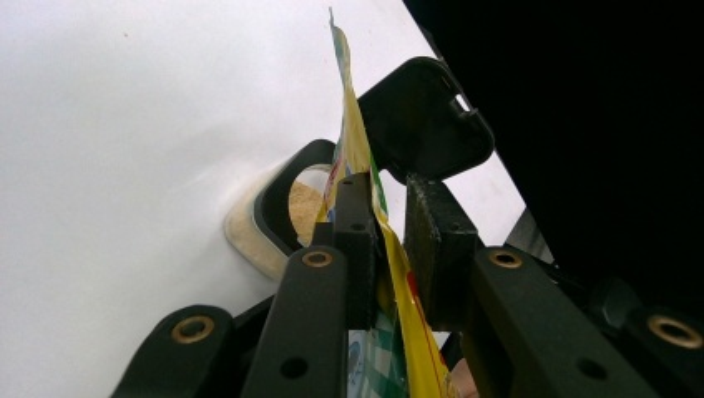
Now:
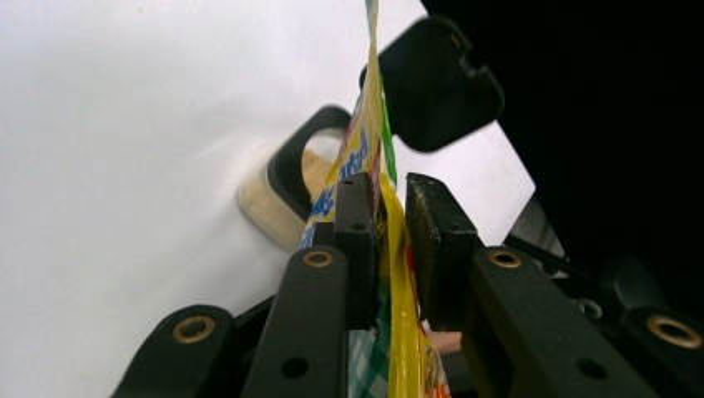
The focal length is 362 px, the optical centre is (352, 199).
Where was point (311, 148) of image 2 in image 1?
[299, 181]
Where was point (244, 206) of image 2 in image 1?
[231, 238]
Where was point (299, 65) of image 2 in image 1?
[289, 88]
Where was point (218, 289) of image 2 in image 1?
hidden
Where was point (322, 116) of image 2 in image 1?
[312, 151]
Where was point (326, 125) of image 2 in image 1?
[315, 161]
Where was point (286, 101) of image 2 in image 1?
[275, 126]
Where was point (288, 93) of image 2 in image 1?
[277, 117]
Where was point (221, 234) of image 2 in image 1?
[207, 266]
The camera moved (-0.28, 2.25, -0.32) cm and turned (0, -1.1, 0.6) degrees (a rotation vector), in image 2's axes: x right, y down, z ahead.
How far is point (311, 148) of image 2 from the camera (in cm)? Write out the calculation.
In image 1: (299, 181)
Lens distortion: small
With the camera's turn undone = (299, 181) rotated by (0, 1.1, -0.6) degrees = (306, 182)
Disparity in y = 182 − 148 = 34 px
Pixels from centre = 182 − 199 = -17 px
Depth = (focal length × move down − pixels from centre × move ahead) / disparity = (362 × 2.25 − (-17) × (-0.32)) / 34 = (814.5 − 5.44) / 34 = 809.06 / 34 = 23.8 cm
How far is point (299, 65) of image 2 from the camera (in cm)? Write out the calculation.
In image 1: (289, 88)
Lens distortion: small
With the camera's turn undone = (289, 88) rotated by (0, 1.1, -0.6) degrees = (295, 89)
Disparity in y = 89 − 65 = 24 px
Pixels from centre = 89 − 199 = -110 px
Depth = (focal length × move down − pixels from centre × move ahead) / disparity = (362 × 2.25 − (-110) × (-0.32)) / 24 = (814.5 − 35.2) / 24 = 779.3 / 24 = 32.5 cm
